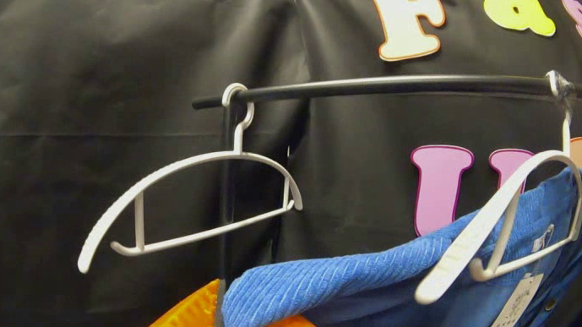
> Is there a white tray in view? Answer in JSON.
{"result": false}
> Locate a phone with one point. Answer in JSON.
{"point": null}
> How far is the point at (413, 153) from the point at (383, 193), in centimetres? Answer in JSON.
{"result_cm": 13.5}
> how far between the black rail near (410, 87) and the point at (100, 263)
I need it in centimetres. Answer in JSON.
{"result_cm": 49.7}
